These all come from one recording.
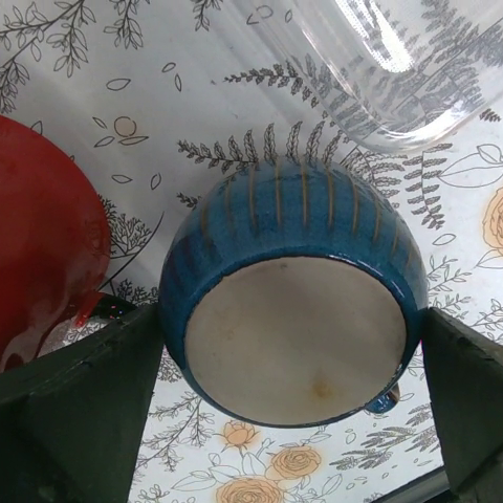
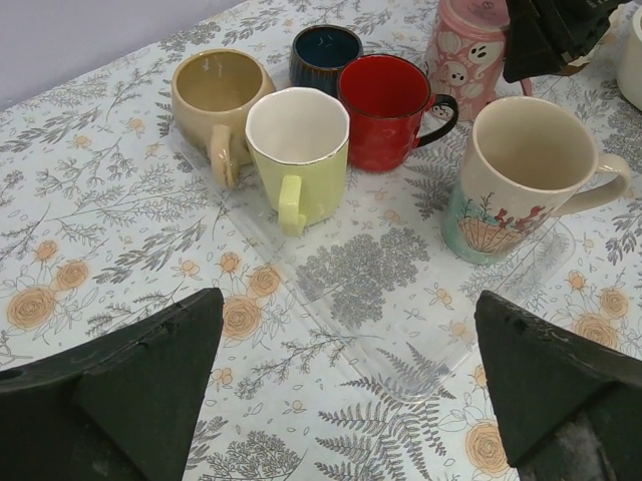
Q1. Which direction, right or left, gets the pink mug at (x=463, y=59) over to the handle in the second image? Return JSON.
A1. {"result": "left"}

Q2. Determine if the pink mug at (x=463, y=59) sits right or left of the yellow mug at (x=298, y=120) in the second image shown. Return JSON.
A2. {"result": "right"}

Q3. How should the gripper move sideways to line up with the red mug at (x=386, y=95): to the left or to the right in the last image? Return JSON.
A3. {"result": "right"}

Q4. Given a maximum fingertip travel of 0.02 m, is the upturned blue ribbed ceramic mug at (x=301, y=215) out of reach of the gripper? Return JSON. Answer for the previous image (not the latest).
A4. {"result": true}

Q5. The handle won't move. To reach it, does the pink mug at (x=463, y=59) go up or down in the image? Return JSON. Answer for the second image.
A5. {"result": "down"}

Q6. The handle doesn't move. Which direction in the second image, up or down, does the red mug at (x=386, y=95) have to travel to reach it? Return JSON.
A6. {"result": "down"}

